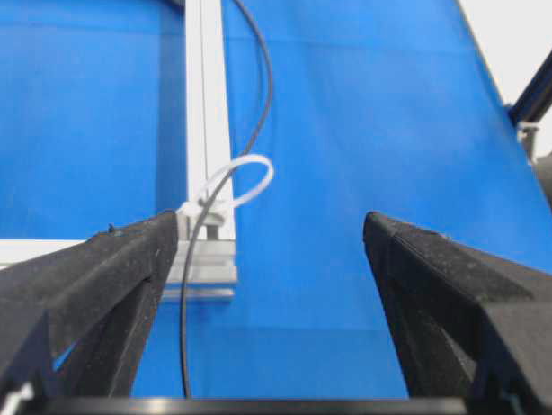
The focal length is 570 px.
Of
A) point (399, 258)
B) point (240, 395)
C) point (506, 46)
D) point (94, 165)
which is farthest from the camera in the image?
point (506, 46)

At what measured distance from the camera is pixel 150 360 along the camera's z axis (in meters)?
0.327

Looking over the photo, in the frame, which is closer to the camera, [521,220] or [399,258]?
[399,258]

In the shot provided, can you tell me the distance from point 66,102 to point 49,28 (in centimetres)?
8.9

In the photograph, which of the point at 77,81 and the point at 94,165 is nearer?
the point at 94,165

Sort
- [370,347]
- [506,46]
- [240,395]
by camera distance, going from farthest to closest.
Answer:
1. [506,46]
2. [370,347]
3. [240,395]

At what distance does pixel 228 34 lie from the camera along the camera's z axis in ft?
1.667

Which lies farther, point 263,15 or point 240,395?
point 263,15

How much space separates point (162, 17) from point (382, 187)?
0.248 m

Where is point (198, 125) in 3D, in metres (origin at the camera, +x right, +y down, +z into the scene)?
(-0.055, -0.058, 0.407)

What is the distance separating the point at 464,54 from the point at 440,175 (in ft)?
0.544

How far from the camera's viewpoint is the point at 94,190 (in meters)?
0.387

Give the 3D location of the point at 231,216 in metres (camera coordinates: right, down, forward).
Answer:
(-0.028, 0.006, 0.360)

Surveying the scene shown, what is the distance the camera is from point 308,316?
36.2 cm

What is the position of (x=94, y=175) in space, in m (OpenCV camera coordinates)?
(-0.126, -0.022, 0.394)

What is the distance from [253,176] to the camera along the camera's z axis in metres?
0.418

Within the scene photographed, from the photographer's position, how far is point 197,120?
16.13 inches

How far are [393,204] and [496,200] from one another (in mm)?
88

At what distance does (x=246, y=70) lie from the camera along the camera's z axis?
1.591 feet

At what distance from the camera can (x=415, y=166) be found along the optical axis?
1.495ft

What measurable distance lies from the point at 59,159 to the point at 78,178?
0.071ft

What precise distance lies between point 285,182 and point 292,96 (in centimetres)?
9.2

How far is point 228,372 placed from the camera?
332 millimetres
